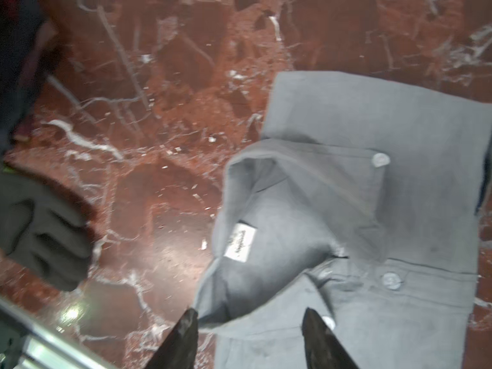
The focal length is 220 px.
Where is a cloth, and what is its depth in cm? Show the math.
Position in the image: (359, 187)
Endpoints: (217, 217), (476, 261)
Apparent span = √((476 − 217)² + (261 − 217)²) = 263 px
Real span ≈ 20.0 cm
Depth = focal length × real span / apparent span = 220 × 20.0 / 263 = 16.7 cm
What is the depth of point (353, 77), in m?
0.173
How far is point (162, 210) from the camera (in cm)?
25.9
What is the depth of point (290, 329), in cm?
18.9
